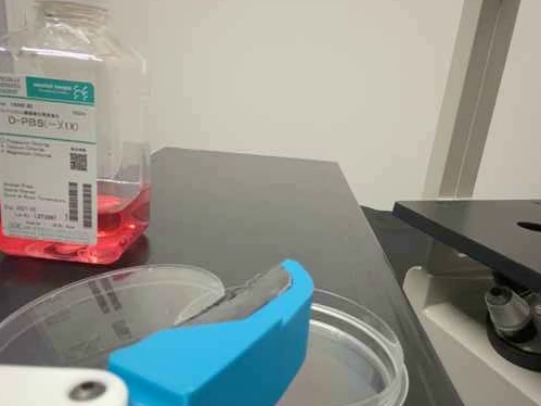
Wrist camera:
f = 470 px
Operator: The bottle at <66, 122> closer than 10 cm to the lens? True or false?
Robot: false
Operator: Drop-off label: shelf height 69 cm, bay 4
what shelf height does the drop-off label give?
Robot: The label gives a shelf height of 69 cm.
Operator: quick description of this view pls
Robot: A blue gripper finger is in front of clear round dishes on a dark bench, with a labelled bottle of red liquid on the left and part of what looks like a microscope on the right.
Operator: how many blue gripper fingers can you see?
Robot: Just one.
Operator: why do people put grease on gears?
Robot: Grease cuts friction and wear between the teeth as they mesh.
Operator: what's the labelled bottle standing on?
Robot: It's standing on the dark tabletop.
